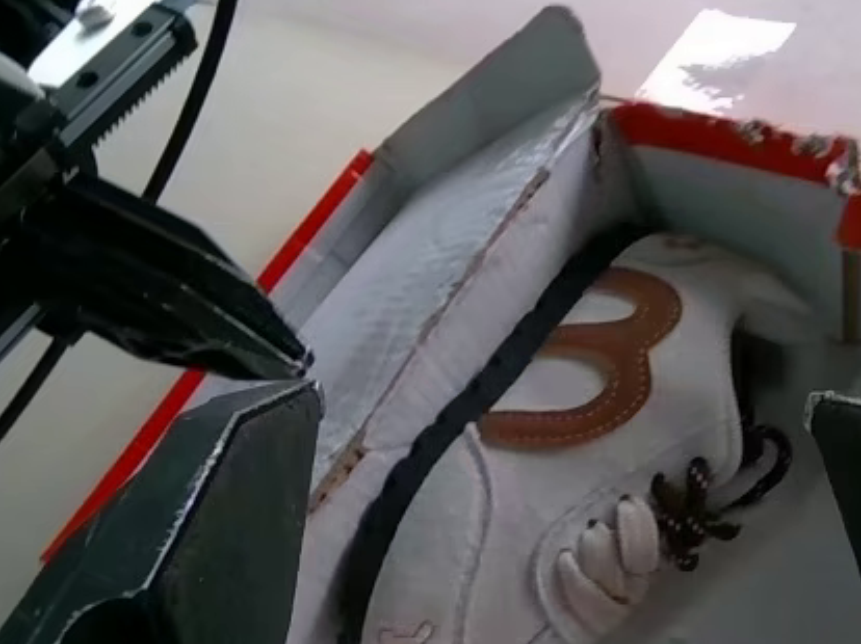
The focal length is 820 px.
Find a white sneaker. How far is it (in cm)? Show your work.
Pixel: (531, 539)
Opposite edges: (495, 403), (682, 568)
Size in the image = √((682 - 495)² + (568 - 403)²) = 249 px
True size ≈ 6.0 cm
Distance = focal length · true size / size in the image = 820 · 6.0 / 249 = 19.8 cm
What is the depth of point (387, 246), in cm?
23.8
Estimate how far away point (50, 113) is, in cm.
17.0
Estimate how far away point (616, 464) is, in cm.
18.5
